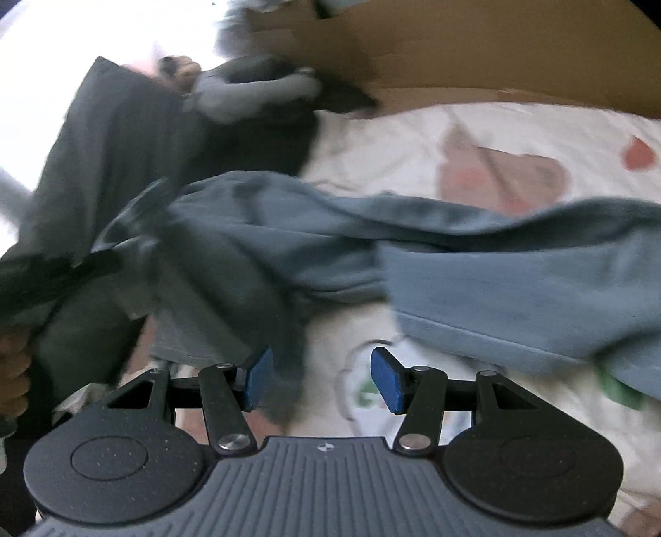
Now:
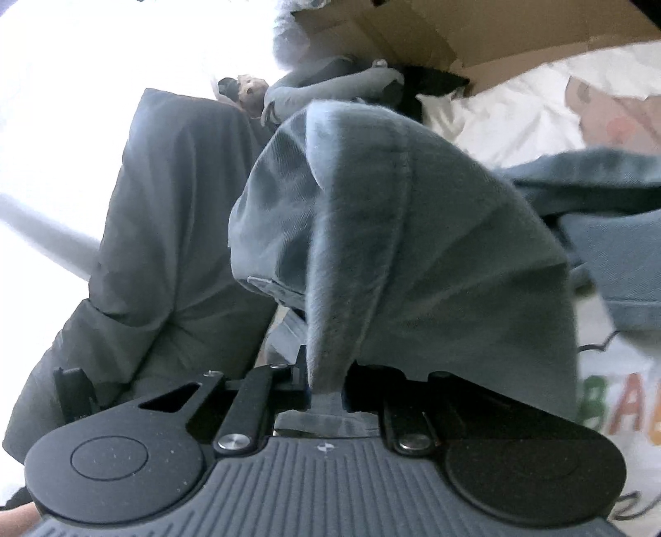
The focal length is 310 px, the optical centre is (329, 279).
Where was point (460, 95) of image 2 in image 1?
[359, 115]
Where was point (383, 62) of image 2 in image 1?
[310, 70]
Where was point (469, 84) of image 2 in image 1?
[375, 106]
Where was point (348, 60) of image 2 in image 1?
[279, 60]
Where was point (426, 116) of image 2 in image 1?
[318, 130]
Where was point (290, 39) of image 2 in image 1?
[235, 33]
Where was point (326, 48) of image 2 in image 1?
[263, 46]
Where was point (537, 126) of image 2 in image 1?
[404, 161]
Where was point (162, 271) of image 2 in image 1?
[82, 228]
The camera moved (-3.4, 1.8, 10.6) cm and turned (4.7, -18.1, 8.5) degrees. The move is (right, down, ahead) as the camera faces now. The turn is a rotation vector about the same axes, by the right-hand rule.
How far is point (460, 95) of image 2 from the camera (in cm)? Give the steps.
Same point in image 1: (359, 115)
Lens distortion: too large to triangulate
Depth: about 43.6 cm
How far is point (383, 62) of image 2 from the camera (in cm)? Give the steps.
Same point in image 1: (310, 70)
Lens distortion: too large to triangulate
Depth: about 53.1 cm
